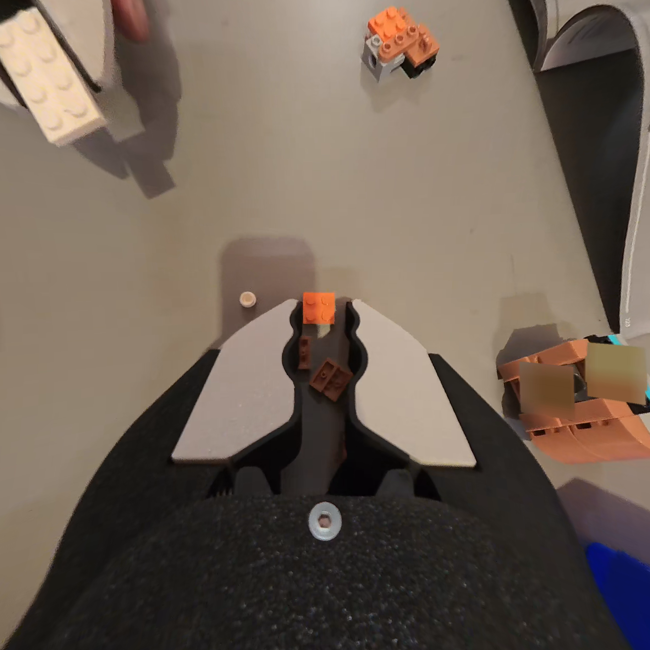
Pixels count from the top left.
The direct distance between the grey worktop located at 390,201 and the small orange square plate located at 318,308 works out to 70 millimetres.
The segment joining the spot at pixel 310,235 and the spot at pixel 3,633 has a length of 237 millimetres.
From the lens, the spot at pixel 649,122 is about 122 millimetres away.
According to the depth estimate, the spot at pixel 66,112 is 80 millimetres from the camera.
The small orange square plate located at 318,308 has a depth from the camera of 146 millimetres.
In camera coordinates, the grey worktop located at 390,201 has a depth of 154 millimetres.
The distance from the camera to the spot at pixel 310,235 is 151 millimetres.
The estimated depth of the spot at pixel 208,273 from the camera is 147 millimetres.
